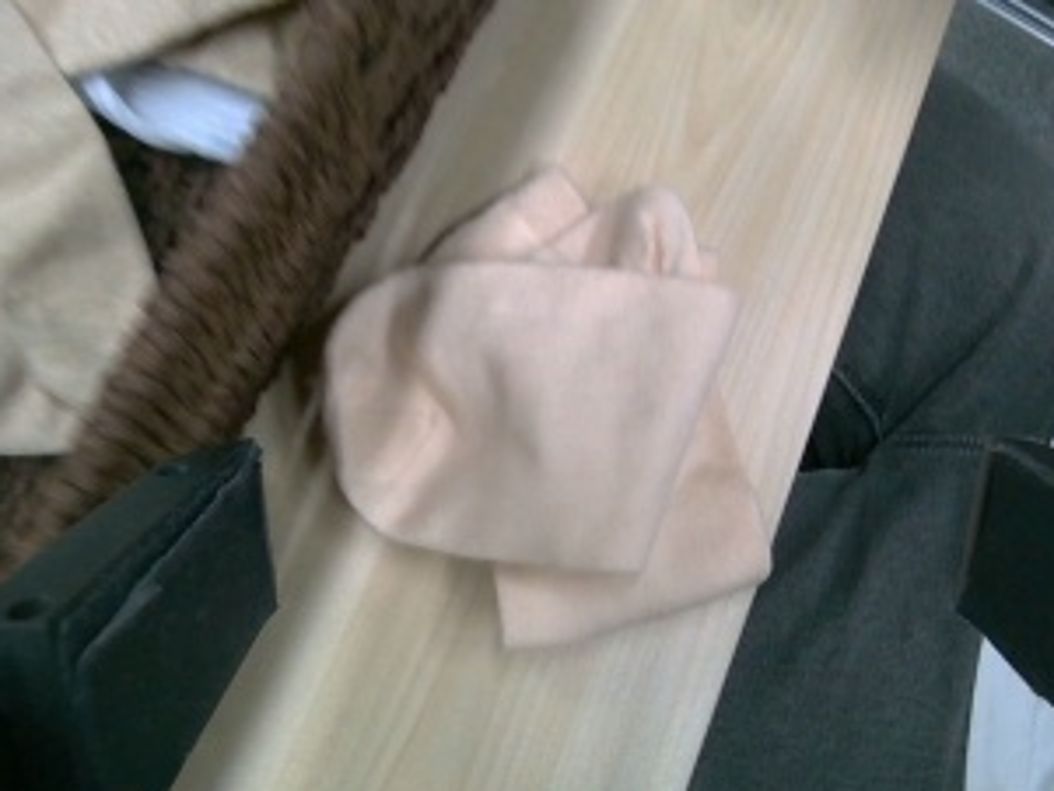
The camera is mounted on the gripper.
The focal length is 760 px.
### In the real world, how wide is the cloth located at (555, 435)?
10.3 centimeters

